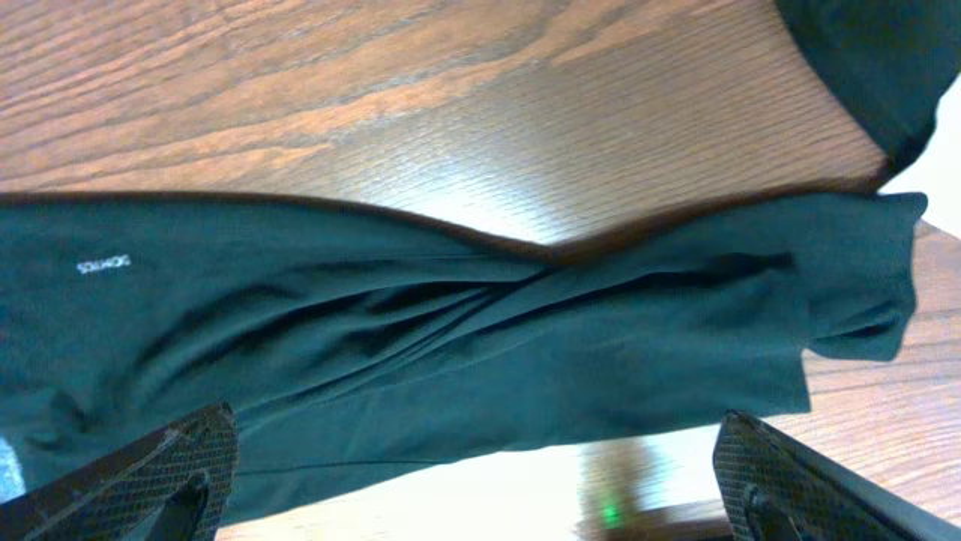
Q1. Is 50 cm more than the distance from the fingertips to the black fabric seen at <406, 350>? (Y/N)
A1. Y

